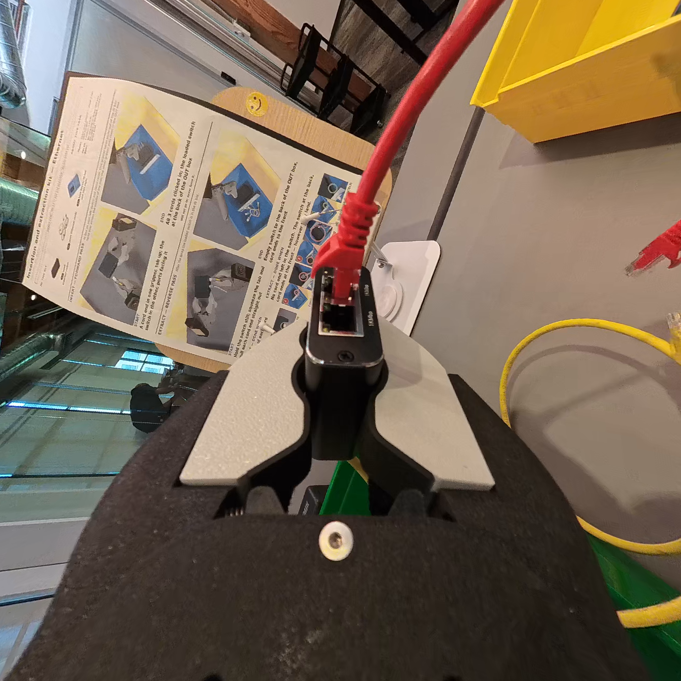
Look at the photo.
1. Which object has the greater depth, the surface at [203, 439] or the surface at [586, 502]? Answer in a sentence.
The surface at [586, 502] is the more distant one.
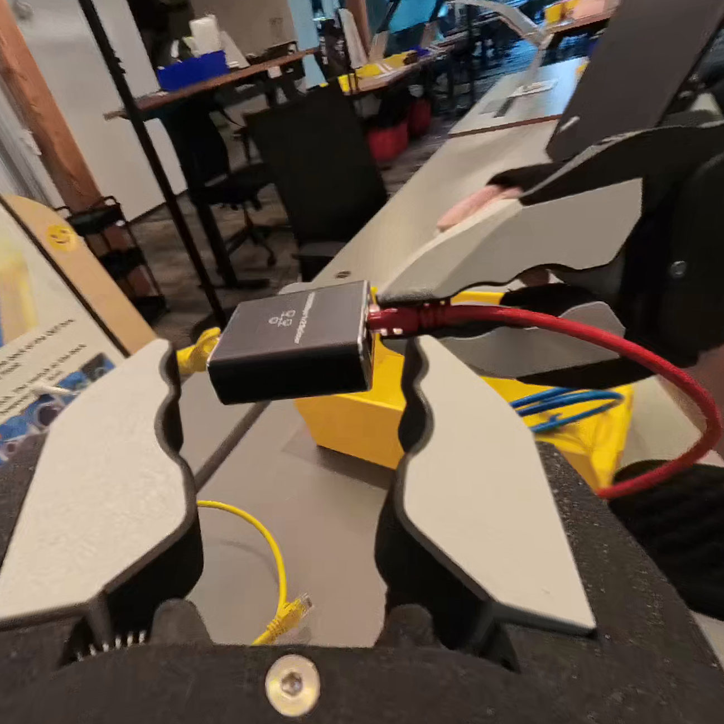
2. Which object has the greater depth, the surface at [95, 298] or the surface at [273, 289]? Answer in a sentence.
The surface at [273, 289] is the more distant one.
